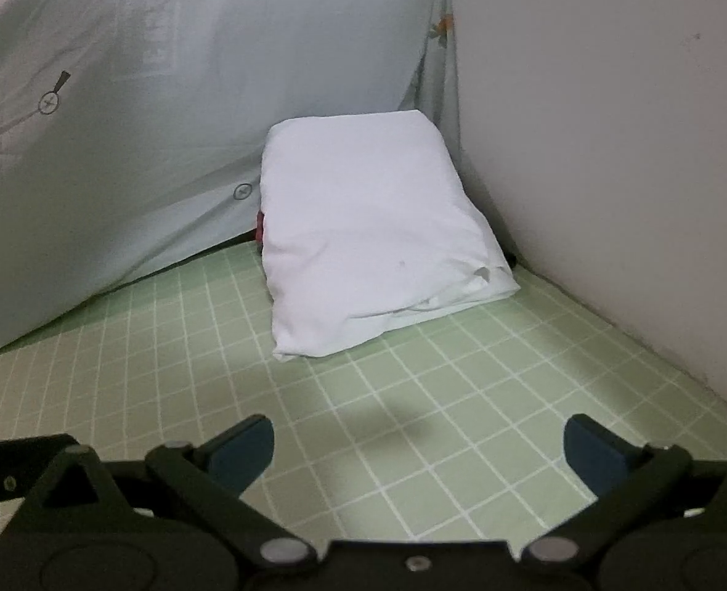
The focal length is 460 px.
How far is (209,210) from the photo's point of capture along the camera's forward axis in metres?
0.54

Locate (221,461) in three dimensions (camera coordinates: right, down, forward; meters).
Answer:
(-0.034, 0.039, 0.100)

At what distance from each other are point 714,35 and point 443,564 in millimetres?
405

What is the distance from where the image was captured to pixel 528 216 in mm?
538

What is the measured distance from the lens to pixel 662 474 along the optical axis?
6.7 cm

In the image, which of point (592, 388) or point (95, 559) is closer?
point (95, 559)

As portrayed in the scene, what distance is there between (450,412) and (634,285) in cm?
24.2

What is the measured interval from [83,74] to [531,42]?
49.8cm

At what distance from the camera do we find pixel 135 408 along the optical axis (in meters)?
0.42

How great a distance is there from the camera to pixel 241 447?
0.364 ft

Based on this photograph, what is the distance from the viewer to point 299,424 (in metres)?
0.39

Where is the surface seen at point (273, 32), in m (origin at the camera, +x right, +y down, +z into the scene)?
(-0.111, -0.296, 0.453)

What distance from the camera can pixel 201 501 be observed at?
0.224 ft

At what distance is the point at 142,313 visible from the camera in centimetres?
57.9

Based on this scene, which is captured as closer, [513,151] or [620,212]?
[620,212]

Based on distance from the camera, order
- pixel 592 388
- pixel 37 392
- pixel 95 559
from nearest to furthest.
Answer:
1. pixel 95 559
2. pixel 592 388
3. pixel 37 392

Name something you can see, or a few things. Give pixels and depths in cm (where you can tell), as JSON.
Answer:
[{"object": "large pale blue pillow", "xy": [136, 93], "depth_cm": 42.3}, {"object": "folded white garment", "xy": [370, 235]}, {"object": "green checked bed sheet", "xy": [413, 408], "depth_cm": 39.2}, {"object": "plain white wall", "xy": [660, 124], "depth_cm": 33.1}]

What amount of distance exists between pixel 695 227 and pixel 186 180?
543 millimetres
